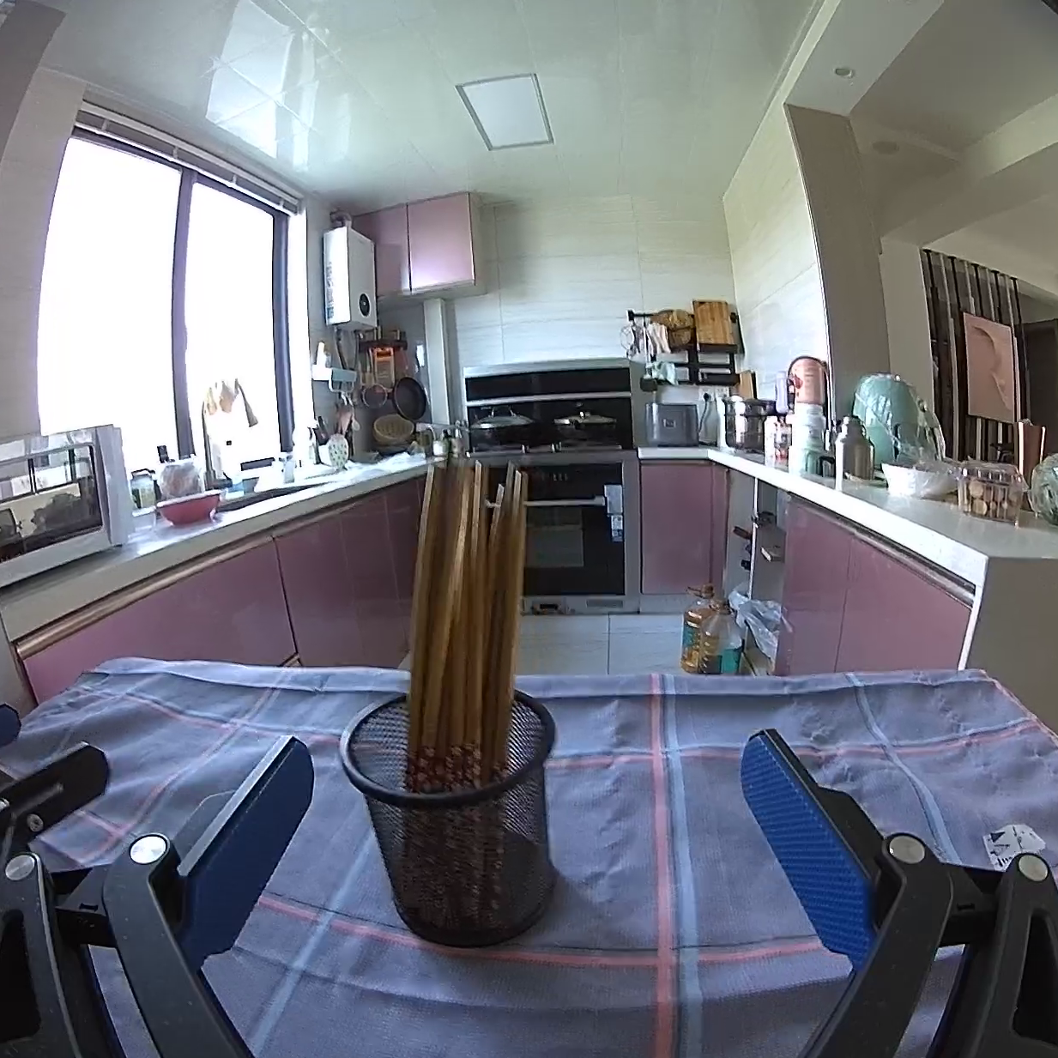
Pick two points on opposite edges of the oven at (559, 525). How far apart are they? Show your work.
Actual span ~ 78.1 cm
Edge pixels: (557, 453), (562, 611)
Span in pixels = sqrt((562 - 557)**2 + (611 - 453)**2) = 158 px
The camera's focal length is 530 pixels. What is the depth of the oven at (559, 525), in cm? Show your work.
Depth = focal length * actual span / span in pixels = 530 * 78.1 / 158 = 262.0 cm
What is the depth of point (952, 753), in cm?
27.0
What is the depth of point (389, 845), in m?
0.198
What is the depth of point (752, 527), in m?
1.801
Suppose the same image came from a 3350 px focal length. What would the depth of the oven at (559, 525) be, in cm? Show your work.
Depth = focal length * actual span / span in pixels = 3350 * 78.1 / 158 = 1655.9 cm
